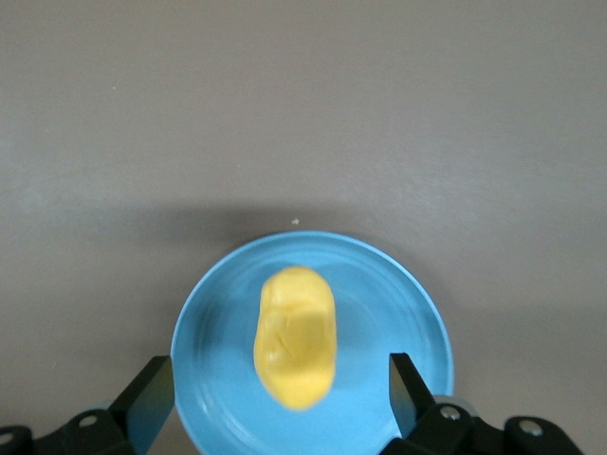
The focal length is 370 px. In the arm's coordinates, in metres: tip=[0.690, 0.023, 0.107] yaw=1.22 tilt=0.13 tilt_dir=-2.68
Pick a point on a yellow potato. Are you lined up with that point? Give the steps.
Yellow potato: pixel (296, 338)
Spot straight below the gripper: (296, 323)
Error right in the picture ≈ 0.000 m
Error up in the picture ≈ -0.009 m
Picture right, in the arm's axes = (cos(yaw), sin(yaw)) = (cos(1.22), sin(1.22)) = (0.344, 0.939)
Picture up, in the arm's axes = (-sin(yaw), cos(yaw)) = (-0.939, 0.344)
Move = error right × picture right + error up × picture up = 0.000 × (0.344, 0.939) + (-0.009) × (-0.939, 0.344) = (0.008, -0.003) m
Goal = tip + move = (0.690, 0.023) + (0.008, -0.003) = (0.698, 0.020) m
Length of the move = √(0.008² + (-0.003)²) = 0.009 m
Lined up (within 0.02 m)? 0.009 < 0.02, so yes
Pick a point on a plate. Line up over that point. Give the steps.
Plate: pixel (386, 313)
Spot straight below the gripper: (296, 323)
Error right in the picture ≈ 0.060 m
Error up in the picture ≈ -0.005 m (measured in the arm's xy plane; from this camera angle, the point appears above the landing spot)
Picture right, in the arm's axes = (cos(yaw), sin(yaw)) = (cos(1.22), sin(1.22)) = (0.344, 0.939)
Picture up, in the arm's axes = (-sin(yaw), cos(yaw)) = (-0.939, 0.344)
Move = error right × picture right + error up × picture up = 0.060 × (0.344, 0.939) + (-0.005) × (-0.939, 0.344) = (0.025, 0.055) m
Goal = tip + move = (0.690, 0.023) + (0.025, 0.055) = (0.715, 0.078) m
Length of the move = √(0.025² + 0.055²) = 0.060 m
Already lined up (within 0.02 m)? 0.060 ≥ 0.02, so no
